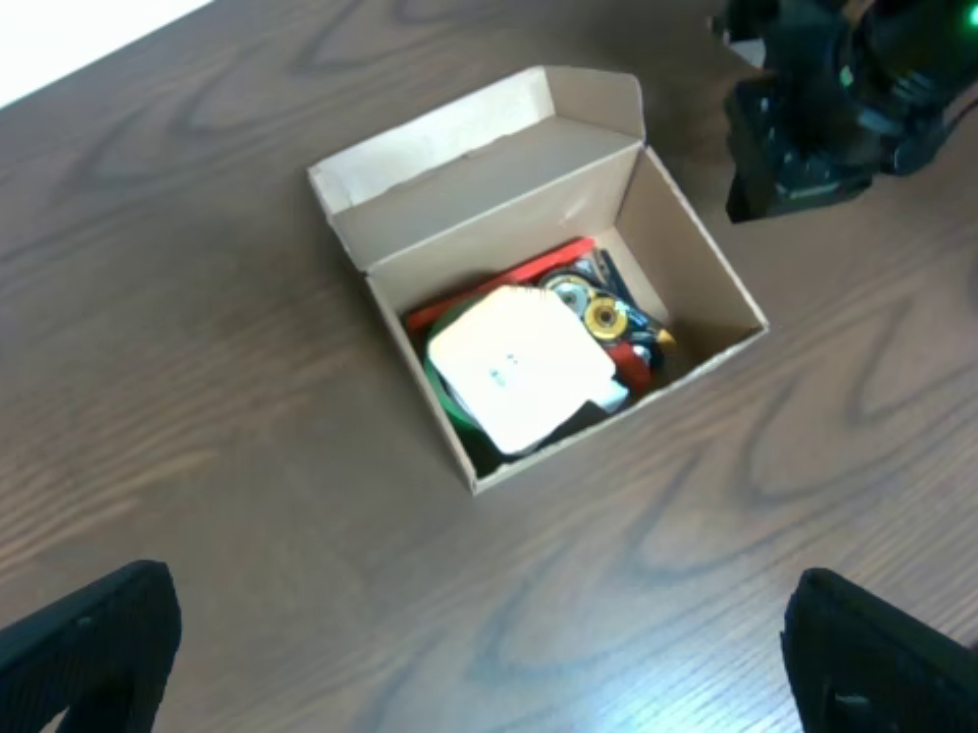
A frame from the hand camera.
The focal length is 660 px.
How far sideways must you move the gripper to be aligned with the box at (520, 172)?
right by 2.9 centimetres

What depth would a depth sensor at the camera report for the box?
43.4 centimetres

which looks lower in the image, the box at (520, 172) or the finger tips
the finger tips

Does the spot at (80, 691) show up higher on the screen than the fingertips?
no

